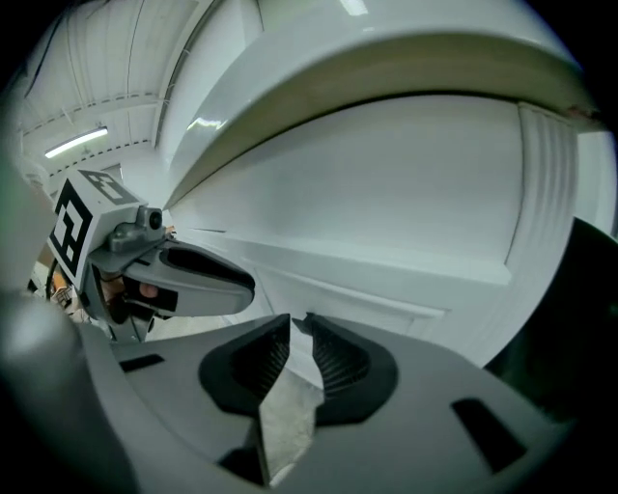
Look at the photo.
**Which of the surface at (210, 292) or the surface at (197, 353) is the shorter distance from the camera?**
The surface at (197, 353)

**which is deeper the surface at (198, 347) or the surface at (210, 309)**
The surface at (210, 309)

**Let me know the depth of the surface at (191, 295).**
8.9 centimeters

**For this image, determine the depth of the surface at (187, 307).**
8.9 centimeters

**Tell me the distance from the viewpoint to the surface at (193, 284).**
8.9 centimeters

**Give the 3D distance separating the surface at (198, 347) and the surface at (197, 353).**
0.4 centimeters

